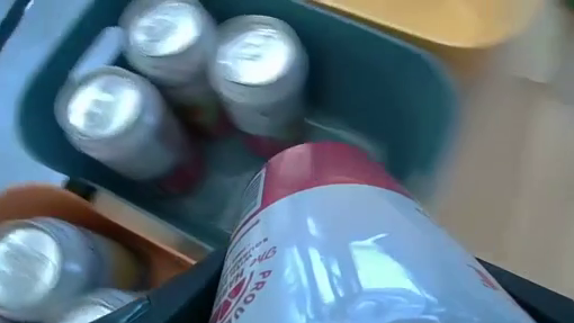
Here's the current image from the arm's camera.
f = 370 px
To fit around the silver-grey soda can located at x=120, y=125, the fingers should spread 0.064m.
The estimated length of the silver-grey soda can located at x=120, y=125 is 0.121m.
